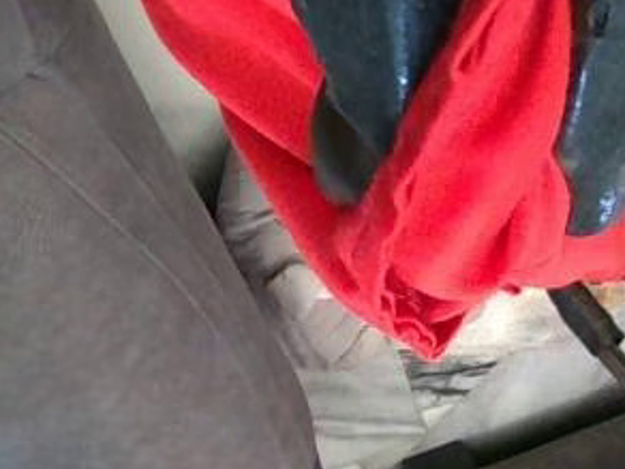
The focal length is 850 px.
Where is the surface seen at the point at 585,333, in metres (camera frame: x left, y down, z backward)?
(-0.107, 0.039, -0.322)

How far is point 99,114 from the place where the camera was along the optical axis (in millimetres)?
542

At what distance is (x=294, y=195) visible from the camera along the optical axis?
0.12 meters

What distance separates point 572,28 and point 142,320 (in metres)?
0.56

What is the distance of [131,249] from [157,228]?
30 millimetres

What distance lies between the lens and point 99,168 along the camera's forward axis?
54.4 centimetres

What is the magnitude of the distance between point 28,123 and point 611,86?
0.48m

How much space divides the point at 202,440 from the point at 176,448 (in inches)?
0.87

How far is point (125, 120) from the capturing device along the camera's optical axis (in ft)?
1.88

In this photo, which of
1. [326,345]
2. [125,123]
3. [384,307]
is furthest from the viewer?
[326,345]

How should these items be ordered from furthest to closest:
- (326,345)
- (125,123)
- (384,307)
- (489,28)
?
1. (326,345)
2. (125,123)
3. (384,307)
4. (489,28)

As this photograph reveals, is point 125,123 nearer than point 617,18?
No

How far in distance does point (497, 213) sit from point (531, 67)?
1.4cm

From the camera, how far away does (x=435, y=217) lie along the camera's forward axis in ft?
0.23

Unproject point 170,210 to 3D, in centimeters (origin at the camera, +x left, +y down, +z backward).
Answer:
(9.8, -1.6, -62.0)

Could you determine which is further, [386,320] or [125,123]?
[125,123]

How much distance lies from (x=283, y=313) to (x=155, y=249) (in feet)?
1.34

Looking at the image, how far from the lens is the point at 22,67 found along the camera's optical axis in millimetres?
487

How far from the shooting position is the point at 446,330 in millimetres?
93

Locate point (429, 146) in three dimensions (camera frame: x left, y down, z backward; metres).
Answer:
(-0.009, -0.007, -0.064)

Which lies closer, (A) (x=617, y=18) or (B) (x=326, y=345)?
(A) (x=617, y=18)

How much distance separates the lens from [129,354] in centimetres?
60.4

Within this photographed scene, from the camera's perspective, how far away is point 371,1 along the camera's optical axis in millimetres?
61
